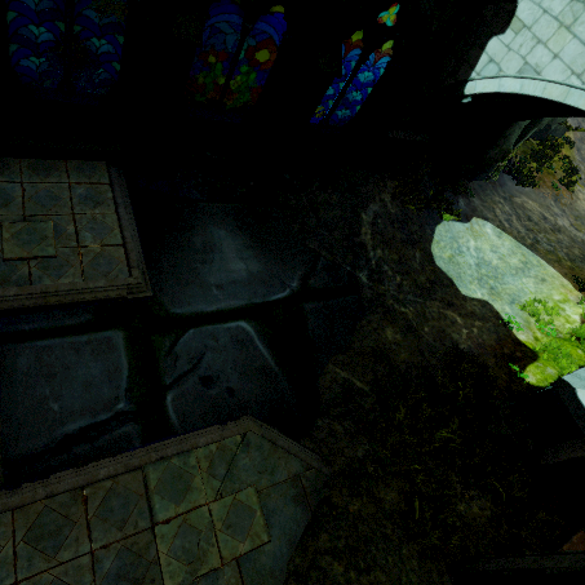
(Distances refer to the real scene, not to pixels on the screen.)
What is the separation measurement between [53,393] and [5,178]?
4.25m

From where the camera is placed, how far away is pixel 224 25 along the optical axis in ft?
76.7

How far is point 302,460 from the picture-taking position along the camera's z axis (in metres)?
7.37

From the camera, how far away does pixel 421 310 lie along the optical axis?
11.0 m

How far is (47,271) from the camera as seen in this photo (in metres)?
7.08

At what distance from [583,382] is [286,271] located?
6601 millimetres

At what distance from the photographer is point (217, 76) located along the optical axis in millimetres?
27514

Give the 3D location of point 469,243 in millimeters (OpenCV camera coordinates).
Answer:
(5715, -1645, 13379)

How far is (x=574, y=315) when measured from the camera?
40.8 feet

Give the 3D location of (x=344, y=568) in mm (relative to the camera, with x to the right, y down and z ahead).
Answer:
(756, 4065, 6528)

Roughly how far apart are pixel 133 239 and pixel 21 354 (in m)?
2.85

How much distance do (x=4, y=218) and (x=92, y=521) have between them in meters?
5.22

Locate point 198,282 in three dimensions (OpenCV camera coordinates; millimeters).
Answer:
(-1992, -251, 8659)

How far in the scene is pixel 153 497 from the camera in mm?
6124

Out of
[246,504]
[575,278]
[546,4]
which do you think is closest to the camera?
[246,504]

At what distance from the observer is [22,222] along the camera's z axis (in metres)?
7.26

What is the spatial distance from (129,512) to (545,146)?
22.9 metres

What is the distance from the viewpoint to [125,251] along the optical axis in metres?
7.96

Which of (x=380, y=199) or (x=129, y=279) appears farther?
(x=380, y=199)

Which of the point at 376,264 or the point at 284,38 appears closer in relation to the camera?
the point at 284,38

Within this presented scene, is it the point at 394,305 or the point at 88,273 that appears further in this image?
the point at 394,305

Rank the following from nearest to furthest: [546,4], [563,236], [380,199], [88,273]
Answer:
1. [88,273]
2. [546,4]
3. [380,199]
4. [563,236]

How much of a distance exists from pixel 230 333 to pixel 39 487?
3.85 metres
